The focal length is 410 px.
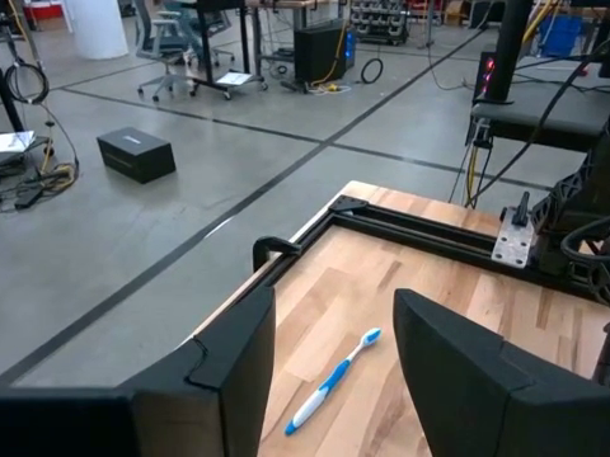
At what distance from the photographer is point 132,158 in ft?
8.750

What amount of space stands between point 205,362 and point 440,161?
10.137ft

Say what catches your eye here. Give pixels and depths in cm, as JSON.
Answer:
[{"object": "equipment rack", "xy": [389, 19], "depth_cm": 557.0}, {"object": "black box", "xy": [137, 156], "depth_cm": 264.3}]

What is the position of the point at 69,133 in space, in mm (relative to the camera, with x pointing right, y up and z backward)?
(-2034, 817, -3498)

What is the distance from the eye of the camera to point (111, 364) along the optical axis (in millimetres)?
1528

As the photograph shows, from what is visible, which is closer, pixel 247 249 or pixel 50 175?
pixel 247 249

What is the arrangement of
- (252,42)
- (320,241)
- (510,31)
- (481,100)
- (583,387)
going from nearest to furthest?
1. (583,387)
2. (320,241)
3. (510,31)
4. (481,100)
5. (252,42)

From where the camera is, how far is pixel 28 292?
1.868m

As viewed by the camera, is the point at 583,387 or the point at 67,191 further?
the point at 67,191

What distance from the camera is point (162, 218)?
2378 millimetres

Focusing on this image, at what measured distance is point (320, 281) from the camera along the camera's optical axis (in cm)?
64.4

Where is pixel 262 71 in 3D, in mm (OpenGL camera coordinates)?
(-495, 1824, -4785)

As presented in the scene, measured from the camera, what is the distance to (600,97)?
926 millimetres

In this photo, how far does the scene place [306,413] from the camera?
452 mm

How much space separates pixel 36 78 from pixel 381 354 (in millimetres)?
3808

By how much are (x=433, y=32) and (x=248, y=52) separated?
3173mm

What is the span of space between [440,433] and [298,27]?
15.864 ft

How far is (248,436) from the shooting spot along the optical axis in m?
0.077
